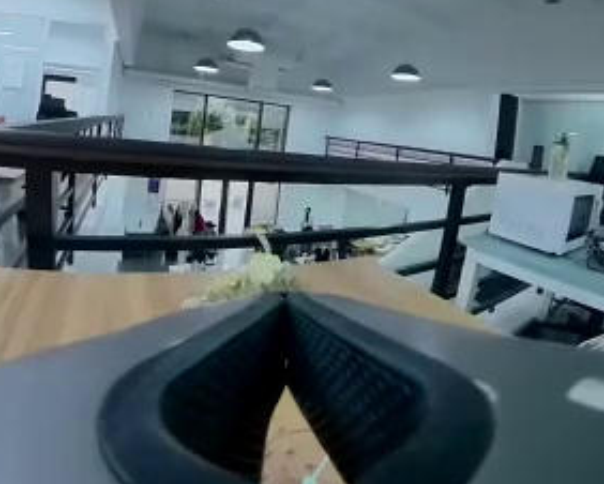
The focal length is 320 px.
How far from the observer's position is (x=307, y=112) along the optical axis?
7125mm

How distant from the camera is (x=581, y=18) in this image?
3194mm

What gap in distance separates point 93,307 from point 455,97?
21.843 feet

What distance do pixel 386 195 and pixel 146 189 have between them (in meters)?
6.011

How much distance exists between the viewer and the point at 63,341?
16.71 inches

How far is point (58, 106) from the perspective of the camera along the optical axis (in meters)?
2.299

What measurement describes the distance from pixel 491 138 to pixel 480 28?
202.6 centimetres

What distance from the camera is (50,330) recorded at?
1.425 feet

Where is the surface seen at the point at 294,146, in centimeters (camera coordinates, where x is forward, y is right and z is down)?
(743.1, -17.6, -224.1)

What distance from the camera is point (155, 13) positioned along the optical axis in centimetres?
513.4

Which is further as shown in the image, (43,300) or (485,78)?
(485,78)

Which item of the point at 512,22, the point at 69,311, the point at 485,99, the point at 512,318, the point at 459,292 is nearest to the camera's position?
the point at 69,311

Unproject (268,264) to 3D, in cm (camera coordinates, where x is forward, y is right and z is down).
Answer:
(60.9, -6.1, 4.2)

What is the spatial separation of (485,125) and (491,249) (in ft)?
17.676

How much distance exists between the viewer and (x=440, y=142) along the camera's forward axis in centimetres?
594.5

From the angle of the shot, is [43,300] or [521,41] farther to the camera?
[521,41]

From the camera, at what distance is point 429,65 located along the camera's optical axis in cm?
541.7

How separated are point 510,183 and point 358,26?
584.4cm

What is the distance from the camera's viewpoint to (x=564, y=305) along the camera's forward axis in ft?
7.090

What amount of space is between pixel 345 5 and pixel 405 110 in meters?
2.622

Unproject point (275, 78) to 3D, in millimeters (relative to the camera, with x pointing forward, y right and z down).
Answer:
(6490, -598, -3599)

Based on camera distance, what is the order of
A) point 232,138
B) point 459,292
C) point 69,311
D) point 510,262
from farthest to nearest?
point 232,138, point 459,292, point 510,262, point 69,311

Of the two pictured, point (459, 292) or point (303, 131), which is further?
point (303, 131)
